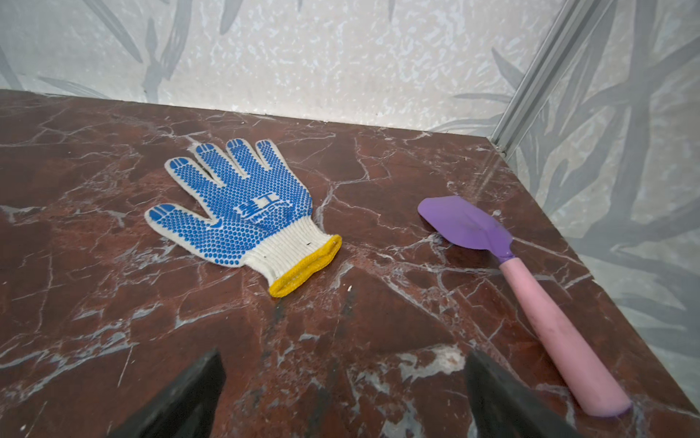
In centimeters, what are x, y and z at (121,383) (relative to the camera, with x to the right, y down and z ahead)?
(-13.4, 9.3, 14.9)

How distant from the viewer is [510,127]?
0.421 metres

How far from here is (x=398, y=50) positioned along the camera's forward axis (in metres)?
0.366

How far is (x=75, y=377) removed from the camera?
0.487 feet

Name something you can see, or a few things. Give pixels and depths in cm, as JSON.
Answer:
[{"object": "glove", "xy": [242, 212], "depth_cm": 24.3}]

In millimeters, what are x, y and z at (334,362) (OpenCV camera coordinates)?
(-5, 91, 169)

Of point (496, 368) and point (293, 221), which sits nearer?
point (496, 368)

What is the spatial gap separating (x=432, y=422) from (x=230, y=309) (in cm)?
15.3

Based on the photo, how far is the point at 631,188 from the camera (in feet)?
0.894

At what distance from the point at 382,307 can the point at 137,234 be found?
0.221 metres

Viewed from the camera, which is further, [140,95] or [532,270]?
[140,95]

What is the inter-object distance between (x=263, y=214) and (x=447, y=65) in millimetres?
353

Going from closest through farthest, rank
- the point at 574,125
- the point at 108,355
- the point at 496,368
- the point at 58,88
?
the point at 496,368
the point at 108,355
the point at 574,125
the point at 58,88

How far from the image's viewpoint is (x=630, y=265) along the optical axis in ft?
0.876

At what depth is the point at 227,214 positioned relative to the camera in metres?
0.236

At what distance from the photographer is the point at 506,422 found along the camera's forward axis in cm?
7.1

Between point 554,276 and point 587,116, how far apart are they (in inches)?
8.98

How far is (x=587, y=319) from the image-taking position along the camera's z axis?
212mm
